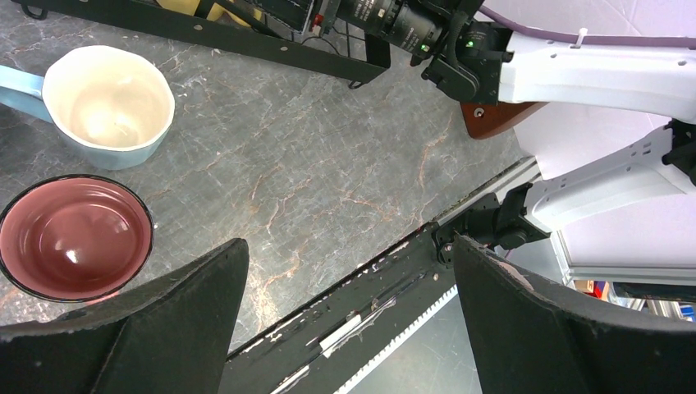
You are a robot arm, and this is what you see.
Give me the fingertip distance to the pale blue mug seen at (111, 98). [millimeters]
roughly 313 mm

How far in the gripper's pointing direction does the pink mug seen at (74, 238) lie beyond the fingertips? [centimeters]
roughly 9.8 cm

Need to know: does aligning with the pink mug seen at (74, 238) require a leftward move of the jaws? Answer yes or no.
yes

